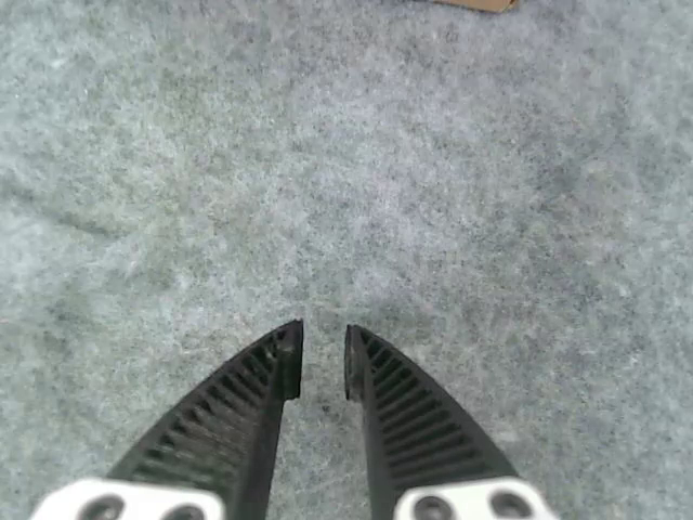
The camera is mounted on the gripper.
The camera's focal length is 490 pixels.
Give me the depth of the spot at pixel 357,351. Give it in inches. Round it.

5

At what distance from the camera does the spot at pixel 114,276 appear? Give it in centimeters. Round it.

14

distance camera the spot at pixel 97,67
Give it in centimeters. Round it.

15

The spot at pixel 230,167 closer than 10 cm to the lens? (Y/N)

N.

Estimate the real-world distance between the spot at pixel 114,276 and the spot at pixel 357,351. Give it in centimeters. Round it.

7

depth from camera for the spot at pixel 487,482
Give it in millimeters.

79

